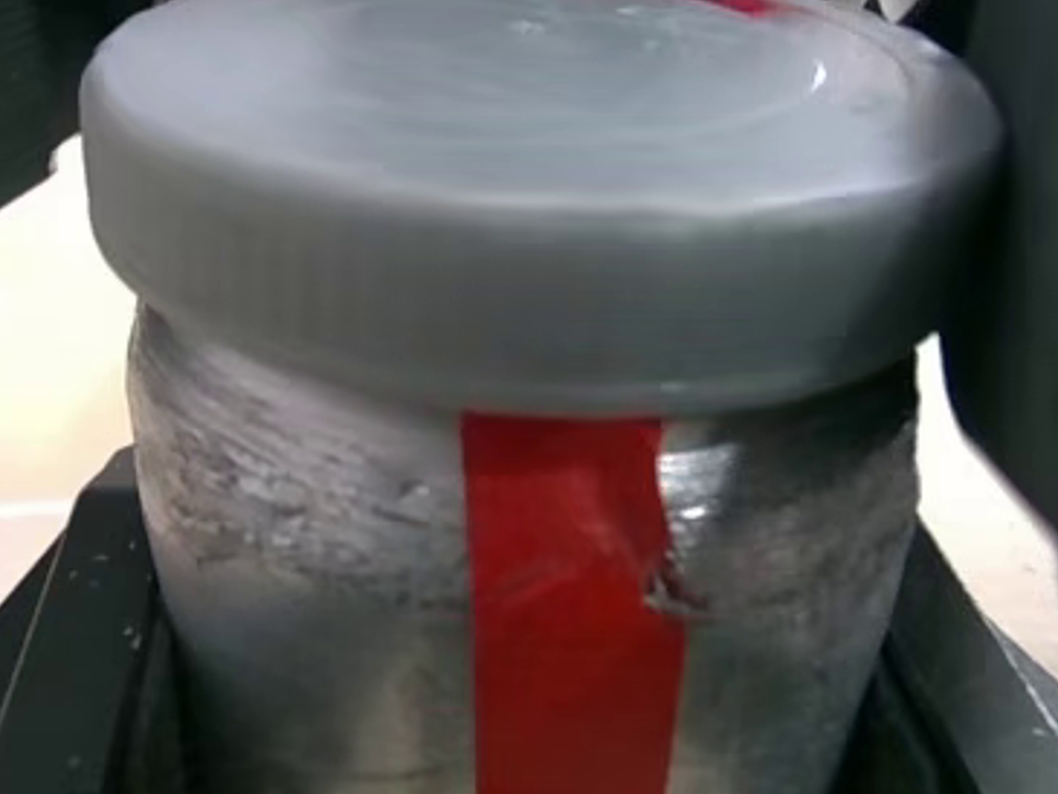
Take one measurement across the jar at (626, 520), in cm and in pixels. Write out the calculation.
True span: about 4.2 cm
Opposite edges: (149, 520), (911, 520)
Span in the image = 911 - 149 = 762 px
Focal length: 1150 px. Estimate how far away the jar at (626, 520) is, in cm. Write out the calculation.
Distance from the camera = focal length * true span / span in the image = 1150 * 4.2 / 762 = 6.3 cm
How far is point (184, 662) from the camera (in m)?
0.069
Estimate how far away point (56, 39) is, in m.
0.094
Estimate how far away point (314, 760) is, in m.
0.064
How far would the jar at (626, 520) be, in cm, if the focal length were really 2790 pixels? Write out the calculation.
Distance from the camera = focal length * true span / span in the image = 2790 * 4.2 / 762 = 15.4 cm
